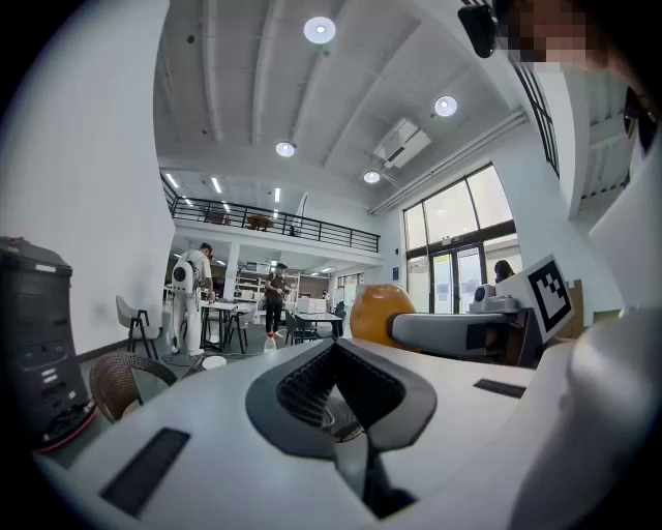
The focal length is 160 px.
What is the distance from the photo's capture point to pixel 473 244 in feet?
9.81

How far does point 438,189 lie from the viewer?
388.9 centimetres

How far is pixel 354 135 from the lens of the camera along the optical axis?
3862 mm

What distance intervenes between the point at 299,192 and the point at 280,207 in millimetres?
1653

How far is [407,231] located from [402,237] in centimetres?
30.8

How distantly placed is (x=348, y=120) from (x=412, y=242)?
167.98 inches

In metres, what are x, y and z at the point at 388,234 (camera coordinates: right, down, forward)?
(2.139, -1.110, 5.641)

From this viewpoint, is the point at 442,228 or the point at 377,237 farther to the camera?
the point at 377,237

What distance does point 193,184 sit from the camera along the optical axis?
4872 millimetres

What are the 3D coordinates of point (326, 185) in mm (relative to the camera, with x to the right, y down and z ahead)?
(-198, -2916, 5467)

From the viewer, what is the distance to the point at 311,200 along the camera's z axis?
18.673 ft

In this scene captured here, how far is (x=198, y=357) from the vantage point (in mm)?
1633

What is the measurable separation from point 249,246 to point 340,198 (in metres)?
3.69

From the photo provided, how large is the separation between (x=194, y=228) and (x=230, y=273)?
66.32 inches

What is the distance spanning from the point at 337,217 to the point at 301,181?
6.187 ft

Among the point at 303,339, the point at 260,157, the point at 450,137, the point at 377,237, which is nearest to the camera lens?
the point at 303,339

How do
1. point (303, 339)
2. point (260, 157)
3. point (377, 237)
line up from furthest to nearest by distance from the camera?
point (377, 237), point (260, 157), point (303, 339)

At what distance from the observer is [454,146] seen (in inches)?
109.40

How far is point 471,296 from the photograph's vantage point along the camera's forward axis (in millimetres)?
2943

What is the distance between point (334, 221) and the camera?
5.77 m

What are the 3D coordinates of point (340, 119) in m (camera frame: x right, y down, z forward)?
(0.260, -4.102, 3.495)

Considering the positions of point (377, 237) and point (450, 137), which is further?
point (377, 237)

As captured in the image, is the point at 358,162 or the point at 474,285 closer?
the point at 474,285
